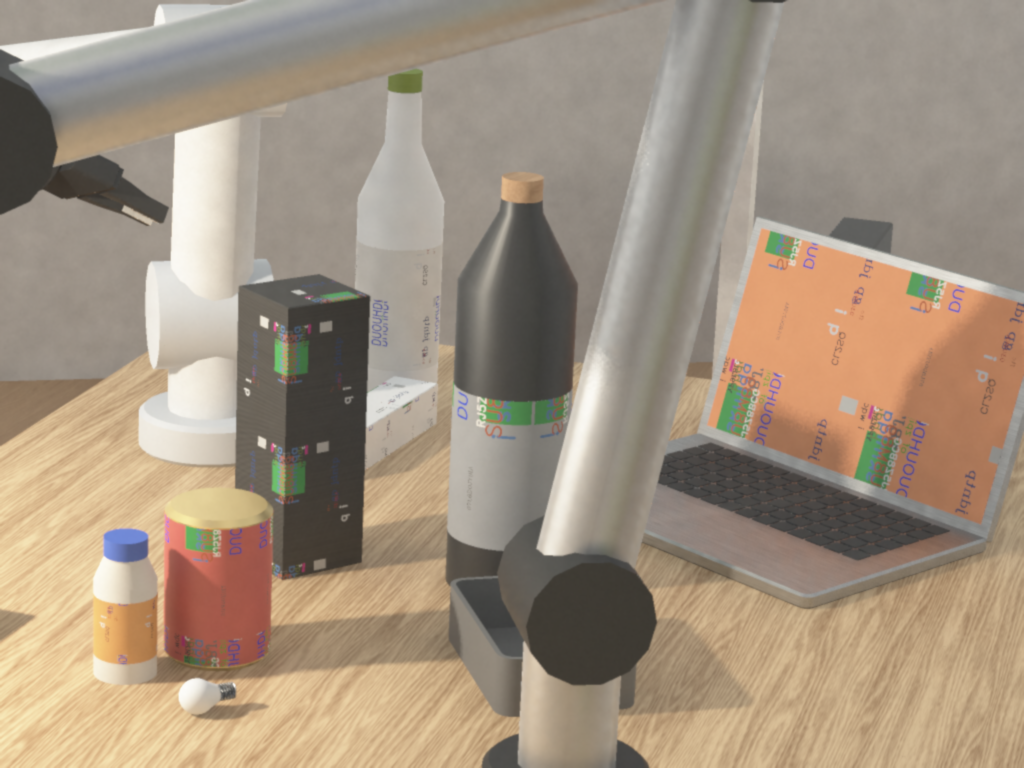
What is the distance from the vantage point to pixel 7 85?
4.979 ft

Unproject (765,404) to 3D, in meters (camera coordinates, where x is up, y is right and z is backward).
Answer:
(-0.017, 0.216, -2.369)

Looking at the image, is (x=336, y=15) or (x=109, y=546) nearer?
(x=336, y=15)

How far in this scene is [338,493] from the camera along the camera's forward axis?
82.09 inches

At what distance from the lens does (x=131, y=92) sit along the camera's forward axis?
1538mm

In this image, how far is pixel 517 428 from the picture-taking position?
79.34 inches

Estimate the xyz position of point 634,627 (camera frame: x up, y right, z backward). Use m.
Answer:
(-0.144, 0.072, -1.649)

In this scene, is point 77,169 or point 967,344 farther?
point 77,169

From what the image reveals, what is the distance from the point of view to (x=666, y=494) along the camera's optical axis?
2262 mm

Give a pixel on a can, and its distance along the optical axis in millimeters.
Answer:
(217, 578), 1884 millimeters

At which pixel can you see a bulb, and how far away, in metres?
(204, 695), 1.829 metres

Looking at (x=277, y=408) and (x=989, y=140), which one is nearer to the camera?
(x=277, y=408)

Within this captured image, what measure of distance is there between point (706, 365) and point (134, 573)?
3421 millimetres

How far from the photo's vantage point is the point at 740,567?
211.1 cm

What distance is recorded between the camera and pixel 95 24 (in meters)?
4.783

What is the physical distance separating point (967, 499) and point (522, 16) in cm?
80.8

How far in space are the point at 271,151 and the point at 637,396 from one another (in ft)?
11.050

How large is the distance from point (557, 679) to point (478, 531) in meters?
0.386

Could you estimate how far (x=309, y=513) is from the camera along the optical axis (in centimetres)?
207.3
